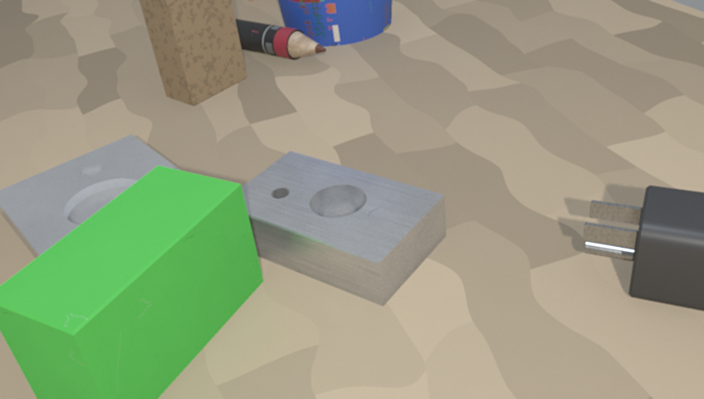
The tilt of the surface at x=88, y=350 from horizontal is 90°.
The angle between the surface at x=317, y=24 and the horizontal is 84°.
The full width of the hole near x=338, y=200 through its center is 2.1 centimetres.
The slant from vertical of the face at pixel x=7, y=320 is 0°.
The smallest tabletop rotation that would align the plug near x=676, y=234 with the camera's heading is 62°.
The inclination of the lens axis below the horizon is 34°.
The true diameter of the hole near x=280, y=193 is 0.7 centimetres.
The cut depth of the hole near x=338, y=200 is 1.1 centimetres.
